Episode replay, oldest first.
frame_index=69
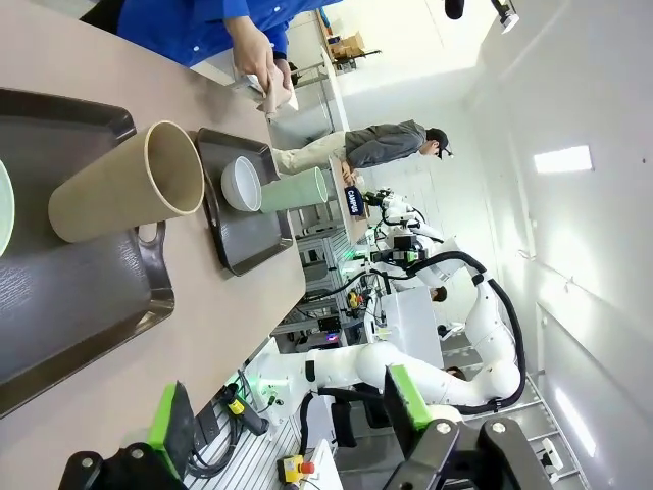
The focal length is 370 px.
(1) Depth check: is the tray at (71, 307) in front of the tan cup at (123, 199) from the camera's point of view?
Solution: No
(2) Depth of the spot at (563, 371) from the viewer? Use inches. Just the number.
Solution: 116.1
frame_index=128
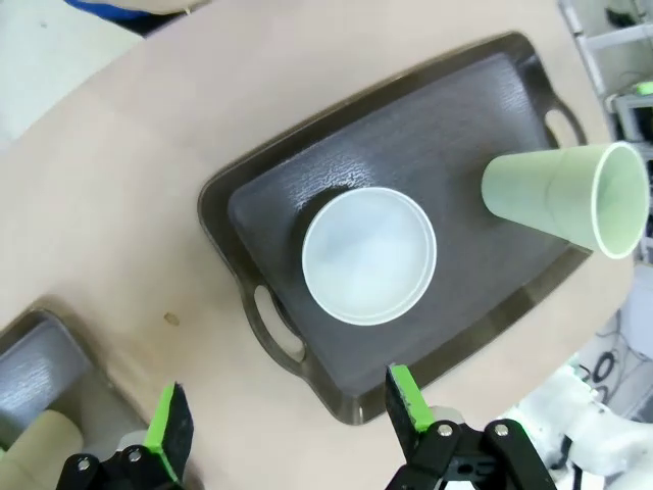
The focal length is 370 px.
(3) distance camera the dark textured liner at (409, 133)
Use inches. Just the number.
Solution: 13.1
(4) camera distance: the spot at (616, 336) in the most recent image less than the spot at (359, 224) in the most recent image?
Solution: No
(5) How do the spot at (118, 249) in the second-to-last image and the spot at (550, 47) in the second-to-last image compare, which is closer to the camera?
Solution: spot at (118, 249) in the second-to-last image
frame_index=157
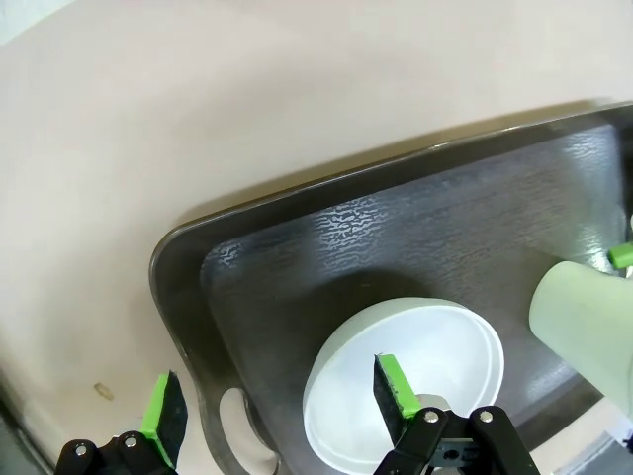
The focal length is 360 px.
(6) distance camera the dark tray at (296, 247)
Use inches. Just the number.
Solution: 7.8
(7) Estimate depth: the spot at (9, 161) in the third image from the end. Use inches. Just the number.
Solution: 10.6
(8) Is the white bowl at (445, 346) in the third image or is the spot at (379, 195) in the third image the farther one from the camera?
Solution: spot at (379, 195) in the third image
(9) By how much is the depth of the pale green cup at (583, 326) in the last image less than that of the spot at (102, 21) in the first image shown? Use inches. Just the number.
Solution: 18.2
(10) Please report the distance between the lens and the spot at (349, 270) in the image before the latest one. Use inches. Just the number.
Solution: 13.3
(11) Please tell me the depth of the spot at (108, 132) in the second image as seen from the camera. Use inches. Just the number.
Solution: 11.3
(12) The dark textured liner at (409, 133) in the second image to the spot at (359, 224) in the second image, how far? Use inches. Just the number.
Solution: 4.0
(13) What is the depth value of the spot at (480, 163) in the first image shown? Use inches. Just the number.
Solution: 173.5
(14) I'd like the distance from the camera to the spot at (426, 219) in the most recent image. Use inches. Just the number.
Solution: 8.0
